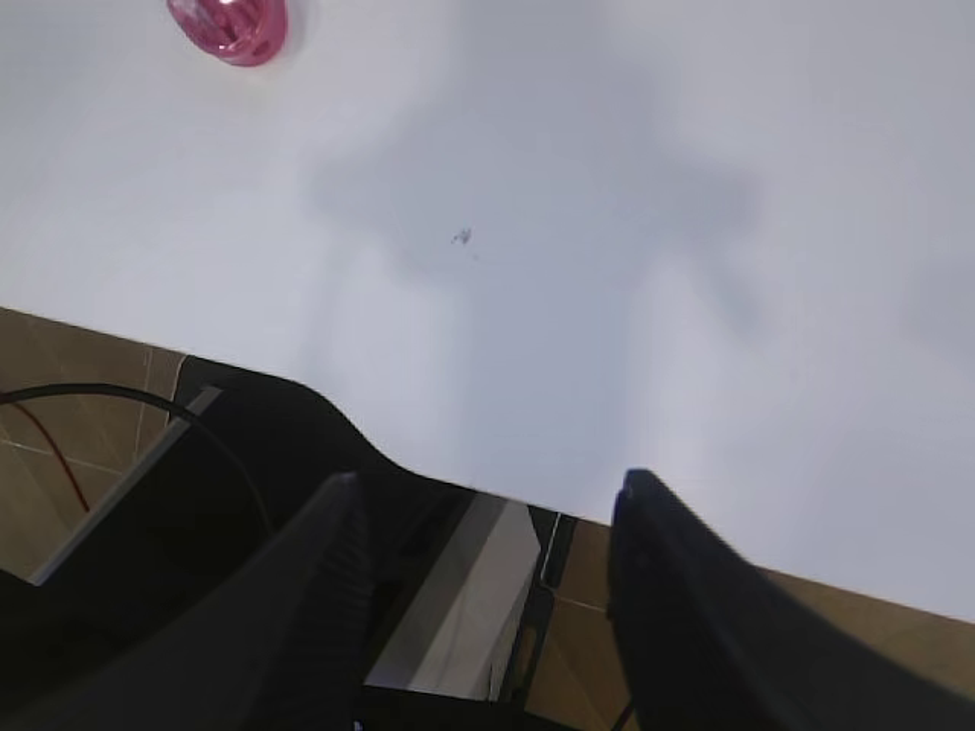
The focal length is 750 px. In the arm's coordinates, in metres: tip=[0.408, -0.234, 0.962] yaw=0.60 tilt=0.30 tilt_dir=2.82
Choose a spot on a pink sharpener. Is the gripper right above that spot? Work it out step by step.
Pink sharpener: at (230, 26)
Where the gripper would land: (557, 319)
Error right in the image ~ -0.121 m
Error up in the image ~ 0.108 m
Image right, in the arm's axes = (cos(yaw), sin(yaw)) = (cos(0.60), sin(0.60)) = (0.825, 0.565)
Image up, in the arm's axes = (-sin(yaw), cos(yaw)) = (-0.565, 0.825)
Move = error right * image right + error up * image up = -0.121 * (0.825, 0.565) + 0.108 * (-0.565, 0.825) = (-0.161, 0.021) m
Goal = tip + move = (0.408, -0.234) + (-0.161, 0.021) = (0.247, -0.213) m
Length of the move = sqrt((-0.161)**2 + 0.021**2) = 0.162 m
Lined up (within 0.02 m)? 0.162 >= 0.02, so no
